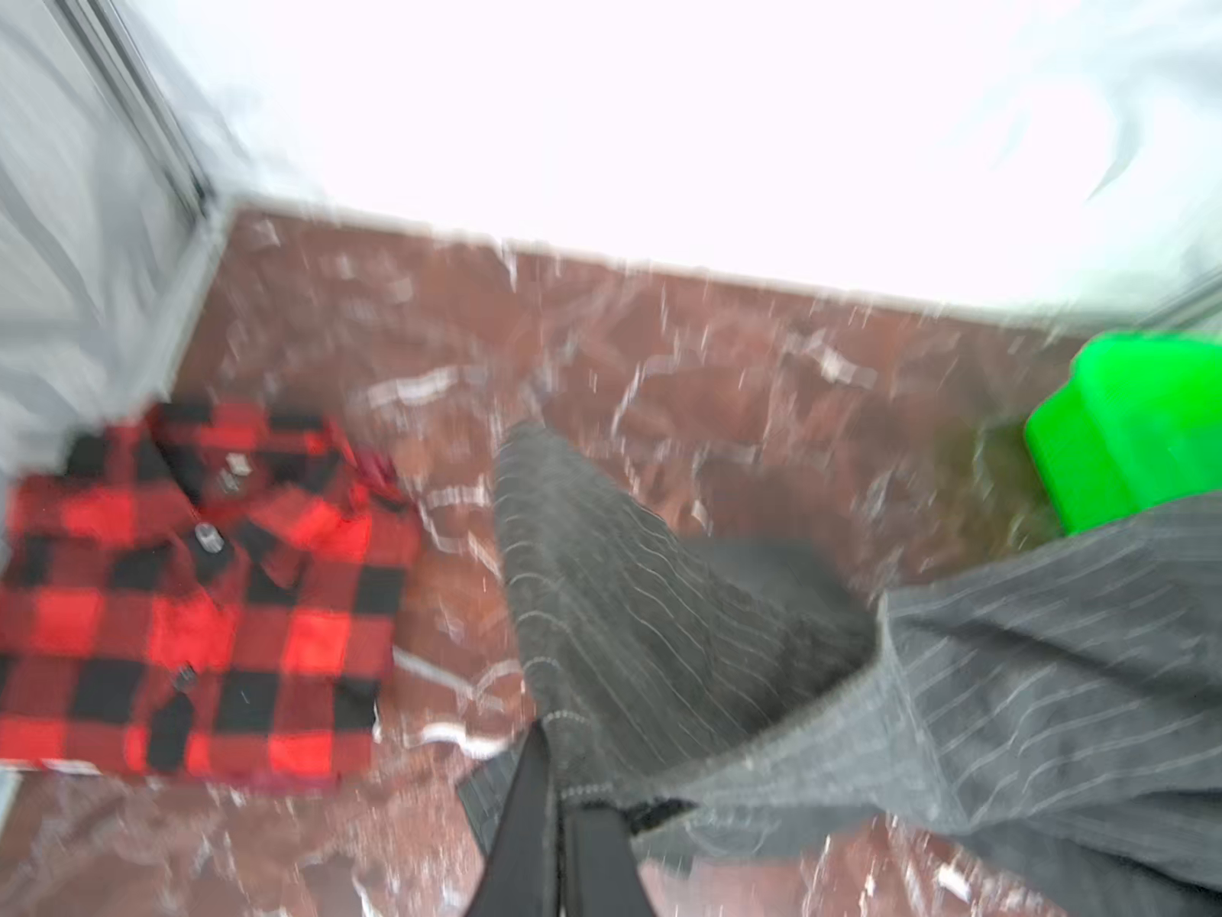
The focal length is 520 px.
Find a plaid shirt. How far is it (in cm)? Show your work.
Position in the image: (182, 635)
Edges: (4, 570), (392, 617)
Span in pixels = √((392 - 4)² + (617 - 570)²) = 391 px
Actual span ≈ 26.1 cm
Distance from the camera = focal length · actual span / span in pixels = 520 · 26.1 / 391 = 34.7 cm
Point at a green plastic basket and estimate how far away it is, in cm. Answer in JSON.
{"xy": [1171, 418], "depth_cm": 60.9}
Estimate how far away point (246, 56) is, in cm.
46.2
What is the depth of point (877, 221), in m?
0.59
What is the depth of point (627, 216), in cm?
59.6
